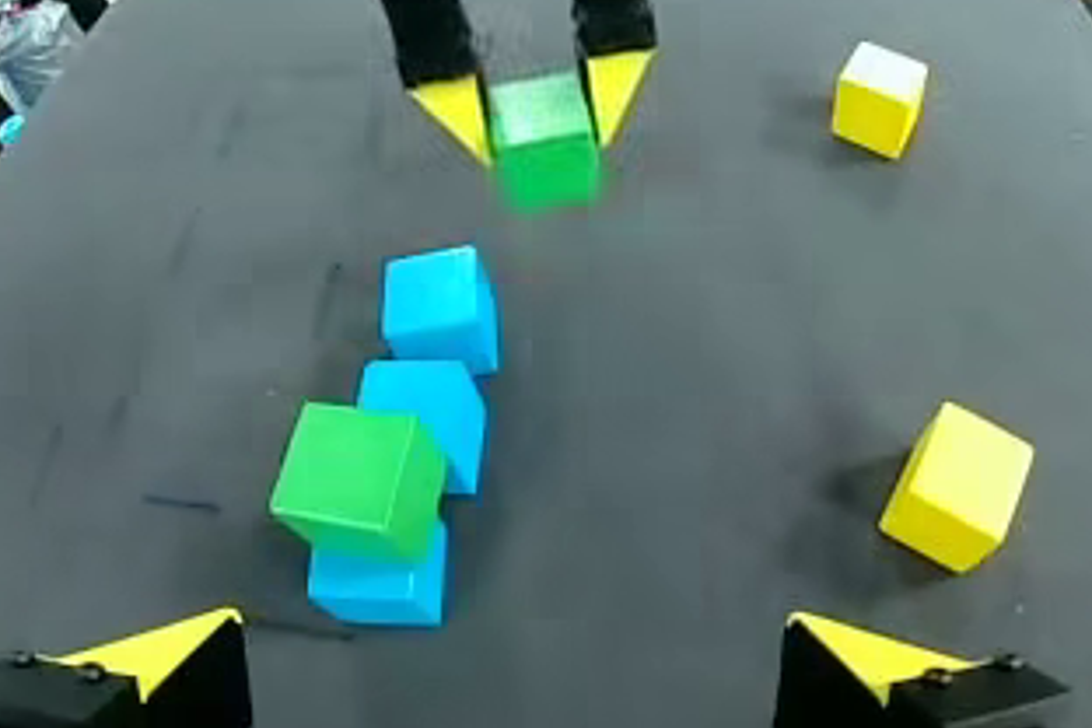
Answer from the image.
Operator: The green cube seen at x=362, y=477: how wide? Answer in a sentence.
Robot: To fit around the green cube seen at x=362, y=477, the fingers should spread 3.9 cm.
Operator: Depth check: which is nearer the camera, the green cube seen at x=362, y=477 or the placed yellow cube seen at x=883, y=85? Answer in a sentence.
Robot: Between the green cube seen at x=362, y=477 and the placed yellow cube seen at x=883, y=85, the one closer to the camera is the green cube.
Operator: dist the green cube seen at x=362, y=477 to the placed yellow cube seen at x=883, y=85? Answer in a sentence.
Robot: Going straight from the green cube seen at x=362, y=477 to the placed yellow cube seen at x=883, y=85 covers 22.8 cm.
